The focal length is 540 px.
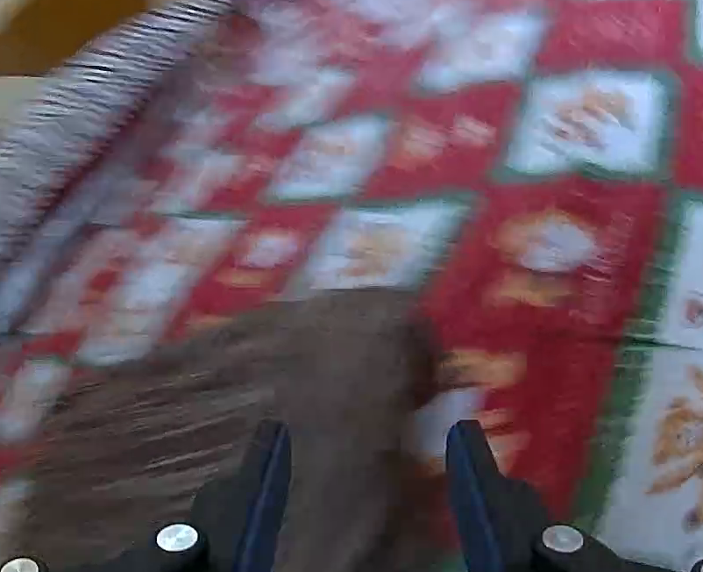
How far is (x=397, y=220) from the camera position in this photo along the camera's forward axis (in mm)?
273

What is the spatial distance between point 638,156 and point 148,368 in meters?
0.239

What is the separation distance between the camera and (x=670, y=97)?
0.724 ft

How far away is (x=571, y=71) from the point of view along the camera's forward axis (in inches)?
10.72

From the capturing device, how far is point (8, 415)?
0.389 metres

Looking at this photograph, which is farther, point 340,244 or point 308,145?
point 308,145

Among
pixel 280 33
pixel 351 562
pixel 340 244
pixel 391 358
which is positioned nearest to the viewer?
pixel 351 562

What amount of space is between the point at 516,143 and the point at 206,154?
1.146 feet

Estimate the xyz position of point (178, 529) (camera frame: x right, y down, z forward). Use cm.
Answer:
(-2.8, 3.9, 7.7)

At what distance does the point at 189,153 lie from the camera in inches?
21.69

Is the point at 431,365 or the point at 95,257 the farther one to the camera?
the point at 95,257

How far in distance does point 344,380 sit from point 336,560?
59mm

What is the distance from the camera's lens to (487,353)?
0.190 meters

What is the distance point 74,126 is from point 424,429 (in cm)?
58.8

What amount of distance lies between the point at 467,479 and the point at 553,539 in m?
0.023

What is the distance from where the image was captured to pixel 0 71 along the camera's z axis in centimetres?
78.6

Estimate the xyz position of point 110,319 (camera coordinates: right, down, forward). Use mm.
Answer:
(-184, 25, 383)

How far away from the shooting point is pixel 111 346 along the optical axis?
352 mm

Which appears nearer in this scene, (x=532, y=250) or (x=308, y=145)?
(x=532, y=250)

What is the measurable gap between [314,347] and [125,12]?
3.460 feet

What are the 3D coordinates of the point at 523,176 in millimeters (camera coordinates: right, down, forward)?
(80, -51, 239)

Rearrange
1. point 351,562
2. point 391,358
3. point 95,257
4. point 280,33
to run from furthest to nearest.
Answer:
point 280,33, point 95,257, point 391,358, point 351,562

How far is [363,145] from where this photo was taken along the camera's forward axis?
0.347 m
